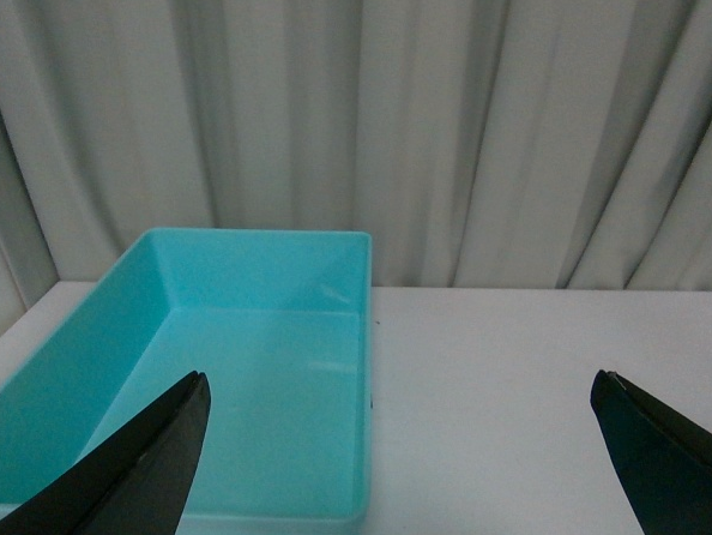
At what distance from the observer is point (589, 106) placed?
47.3 cm

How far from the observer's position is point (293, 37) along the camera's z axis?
1.480ft

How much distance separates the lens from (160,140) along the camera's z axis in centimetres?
49.4

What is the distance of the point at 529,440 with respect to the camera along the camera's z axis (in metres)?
0.410

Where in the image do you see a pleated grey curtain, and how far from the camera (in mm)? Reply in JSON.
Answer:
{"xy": [471, 124], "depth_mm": 502}

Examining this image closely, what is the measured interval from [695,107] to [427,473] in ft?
1.462

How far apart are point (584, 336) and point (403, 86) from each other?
33.6cm

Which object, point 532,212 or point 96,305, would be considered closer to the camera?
point 96,305

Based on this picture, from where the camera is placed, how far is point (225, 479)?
1.192ft

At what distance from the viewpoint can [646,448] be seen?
3.33 inches

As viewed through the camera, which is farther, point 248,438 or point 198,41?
point 198,41

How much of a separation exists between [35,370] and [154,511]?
12.64 inches

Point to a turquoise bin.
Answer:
(257,274)

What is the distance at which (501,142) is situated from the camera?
0.493 meters

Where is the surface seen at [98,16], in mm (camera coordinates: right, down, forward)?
(-242, -237, 448)

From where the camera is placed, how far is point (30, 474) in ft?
1.062

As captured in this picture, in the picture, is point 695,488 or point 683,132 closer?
point 695,488

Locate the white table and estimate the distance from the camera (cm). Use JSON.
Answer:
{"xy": [543, 377], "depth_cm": 47.9}

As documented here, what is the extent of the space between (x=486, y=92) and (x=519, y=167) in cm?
8.5

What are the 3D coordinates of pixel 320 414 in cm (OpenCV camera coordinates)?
(-3.1, 13.0, 42.2)
